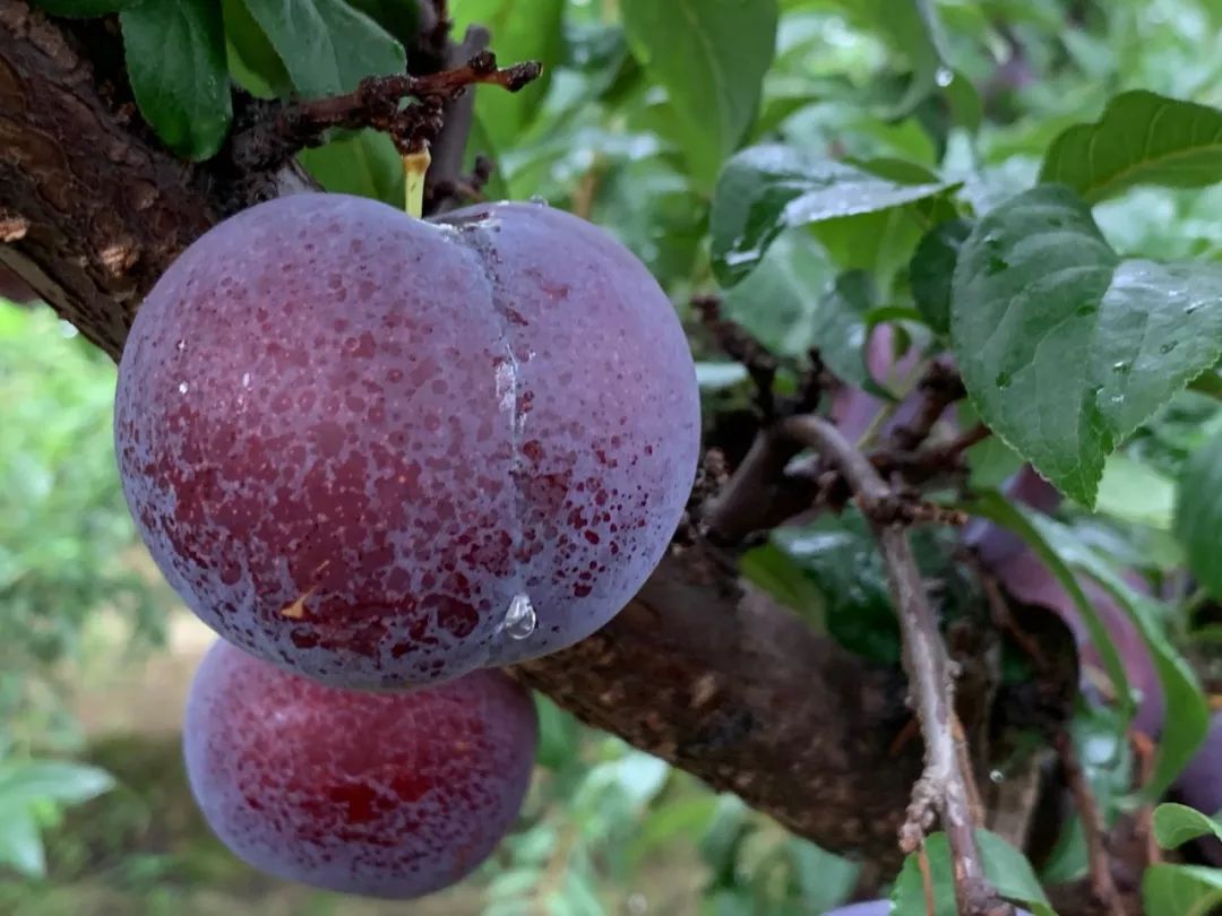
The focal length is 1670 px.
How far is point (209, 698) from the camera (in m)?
0.25
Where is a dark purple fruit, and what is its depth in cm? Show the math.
Location: (356, 775)
Edge pixels: (186, 754), (523, 792)
Apparent size = sqrt((523 - 186)^2 + (792 - 754)^2) = 339 px
Physical size: about 5.0 cm
Distance = focal length * physical size / apparent size = 1670 * 5.0 / 339 = 24.6 cm
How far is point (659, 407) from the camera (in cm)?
18.1
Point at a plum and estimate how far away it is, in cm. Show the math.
Location: (403, 433)
Edge pixels: (115, 433), (697, 433)
Apparent size = 697 - 115 = 582 px
Physical size: about 6.1 cm
Distance = focal length * physical size / apparent size = 1670 * 6.1 / 582 = 17.5 cm
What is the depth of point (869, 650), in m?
0.28
